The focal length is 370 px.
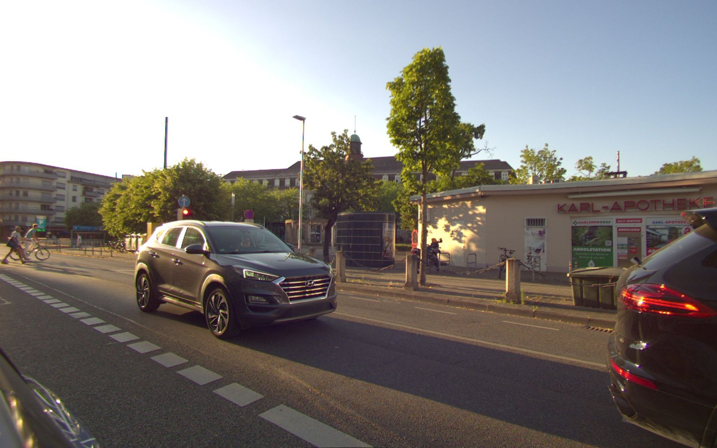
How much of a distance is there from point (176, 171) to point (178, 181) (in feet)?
3.32

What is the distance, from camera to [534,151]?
33.3 meters

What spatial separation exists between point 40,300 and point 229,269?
6.08m

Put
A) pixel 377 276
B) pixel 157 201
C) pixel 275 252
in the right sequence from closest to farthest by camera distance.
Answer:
pixel 275 252, pixel 377 276, pixel 157 201

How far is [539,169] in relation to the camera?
1246 inches

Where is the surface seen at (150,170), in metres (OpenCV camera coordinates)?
(-17.92, -4.52, 32.95)

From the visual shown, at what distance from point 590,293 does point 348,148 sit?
16476 millimetres

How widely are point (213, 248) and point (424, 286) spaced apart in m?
7.34

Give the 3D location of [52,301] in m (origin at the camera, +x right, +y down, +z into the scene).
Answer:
(-6.37, 1.63, 7.91)

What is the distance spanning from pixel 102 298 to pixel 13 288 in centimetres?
378

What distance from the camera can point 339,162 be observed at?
21.8 meters

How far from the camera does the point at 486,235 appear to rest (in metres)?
18.3

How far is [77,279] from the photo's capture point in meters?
12.0

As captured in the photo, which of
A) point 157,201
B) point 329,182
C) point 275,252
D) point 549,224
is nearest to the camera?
point 275,252

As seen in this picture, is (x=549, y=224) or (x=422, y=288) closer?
(x=422, y=288)

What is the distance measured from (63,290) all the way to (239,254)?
6.96 meters

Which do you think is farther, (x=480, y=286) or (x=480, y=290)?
(x=480, y=286)

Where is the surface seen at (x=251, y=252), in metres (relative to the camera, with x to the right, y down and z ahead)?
(-1.57, 0.46, 5.78)

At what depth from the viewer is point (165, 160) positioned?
30.4m

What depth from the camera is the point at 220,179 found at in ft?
100

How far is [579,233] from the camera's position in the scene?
54.7 feet

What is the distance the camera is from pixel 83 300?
26.6 feet

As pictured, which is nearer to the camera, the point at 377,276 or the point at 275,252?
the point at 275,252
